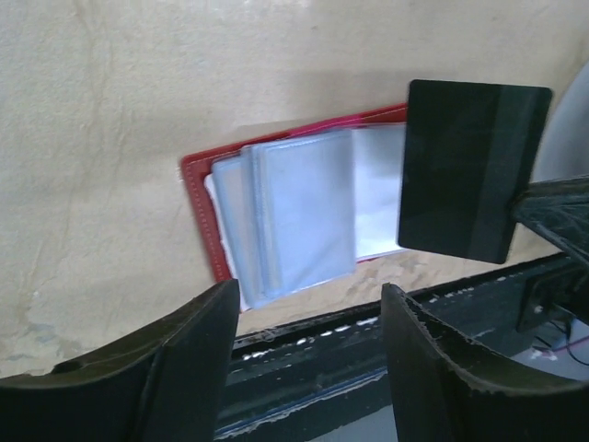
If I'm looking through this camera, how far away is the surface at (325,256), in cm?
roughly 24.7 cm
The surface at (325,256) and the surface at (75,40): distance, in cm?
roughly 16.4 cm
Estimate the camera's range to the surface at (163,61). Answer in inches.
roughly 7.0 in
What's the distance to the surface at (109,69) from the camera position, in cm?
roughly 17.0 cm
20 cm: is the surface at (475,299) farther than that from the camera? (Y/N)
Y
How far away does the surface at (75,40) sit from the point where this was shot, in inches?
roughly 6.4 in
